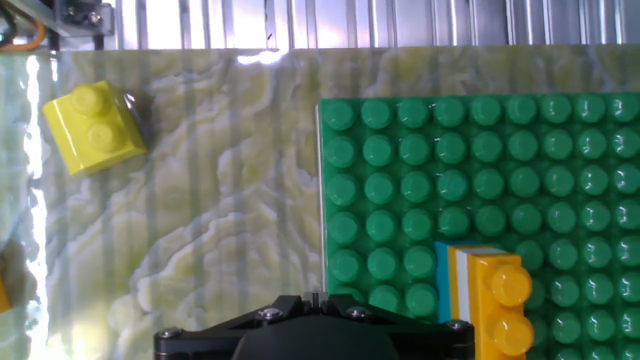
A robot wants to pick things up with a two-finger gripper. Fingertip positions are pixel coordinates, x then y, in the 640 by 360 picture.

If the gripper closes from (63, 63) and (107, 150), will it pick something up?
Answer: No

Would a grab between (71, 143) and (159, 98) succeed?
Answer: No

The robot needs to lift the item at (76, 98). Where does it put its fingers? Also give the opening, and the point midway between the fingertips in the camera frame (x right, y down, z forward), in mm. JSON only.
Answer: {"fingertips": [[71, 87], [117, 170]], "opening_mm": 82, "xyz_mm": [-197, -41, 392]}

